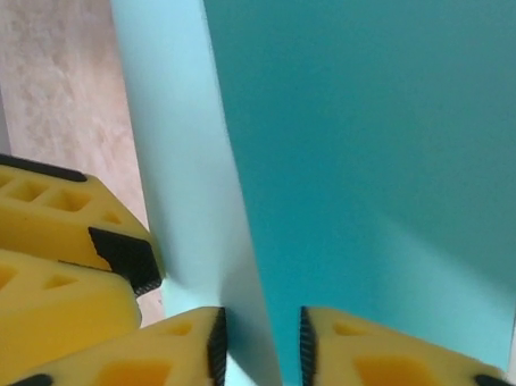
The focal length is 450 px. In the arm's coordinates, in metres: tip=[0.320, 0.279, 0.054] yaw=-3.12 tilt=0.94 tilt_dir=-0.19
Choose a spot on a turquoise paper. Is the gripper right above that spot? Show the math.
Turquoise paper: pixel (381, 15)
Where the gripper would land: (264, 328)
Offset right in the picture ~ -0.009 m (measured parallel to the ground, though from here the point appears right of the landing spot)
Offset up in the picture ~ 0.063 m
Picture right, in the arm's axes = (cos(yaw), sin(yaw)) = (cos(-3.12), sin(-3.12)) = (-1.000, -0.022)
Picture up, in the arm's axes = (-sin(yaw), cos(yaw)) = (0.022, -1.000)
Move = offset right * picture right + offset up * picture up = -0.009 * (-1.000, -0.022) + 0.063 * (0.022, -1.000) = (0.010, -0.063) m
Target = tip + move = (0.320, 0.279) + (0.010, -0.063) = (0.330, 0.216) m
Length of the move = sqrt(0.010**2 + (-0.063)**2) = 0.064 m
Lined up (within 0.02 m)? 0.064 >= 0.02, so no
